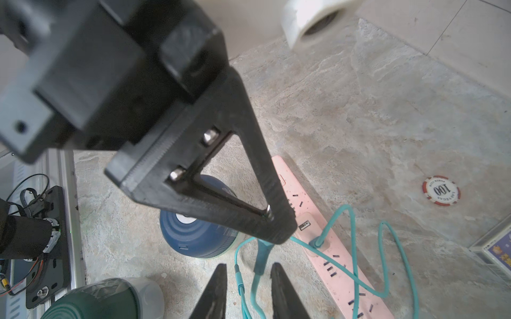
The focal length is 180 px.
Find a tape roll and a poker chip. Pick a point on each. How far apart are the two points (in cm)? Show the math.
Tape roll: pixel (312, 16), depth ~ 8.8 cm
Poker chip: pixel (441, 190), depth ~ 24.7 cm
Difference across the image ~ 25.5 cm
Depth difference = 24.7 - 8.8 = 15.9 cm
Straight-line distance = sqrt(difference across the image**2 + depth difference**2) = sqrt(25.5**2 + 15.9**2) = 30.1 cm
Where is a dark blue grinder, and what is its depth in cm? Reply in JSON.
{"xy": [197, 234], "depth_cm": 17.6}
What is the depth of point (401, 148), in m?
0.281
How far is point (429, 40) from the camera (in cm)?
33.7
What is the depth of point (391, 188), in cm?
26.3
